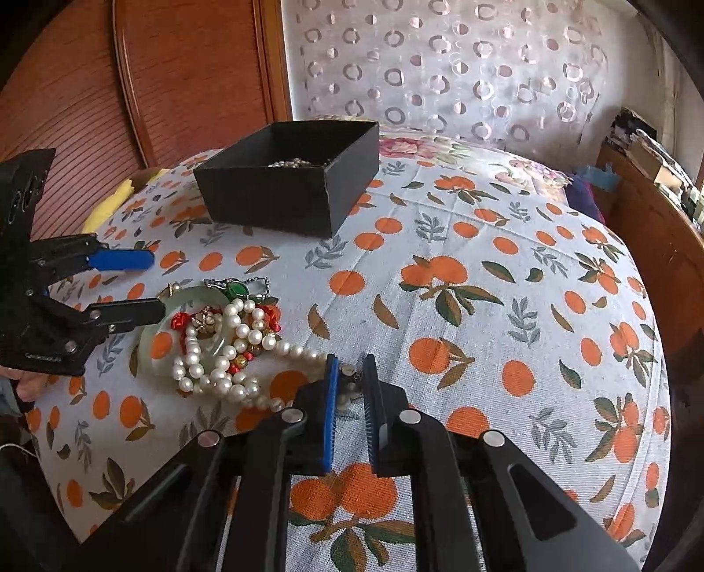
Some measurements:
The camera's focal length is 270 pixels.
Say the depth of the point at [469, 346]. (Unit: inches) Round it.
Approximately 5 inches.
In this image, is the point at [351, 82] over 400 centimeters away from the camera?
Nope.
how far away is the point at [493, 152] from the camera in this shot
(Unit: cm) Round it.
Approximately 98 centimeters.
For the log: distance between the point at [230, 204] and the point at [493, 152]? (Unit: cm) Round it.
Approximately 123 centimeters.
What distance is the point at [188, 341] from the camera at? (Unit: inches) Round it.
Approximately 5 inches.
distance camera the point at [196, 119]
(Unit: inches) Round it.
Approximately 30 inches.
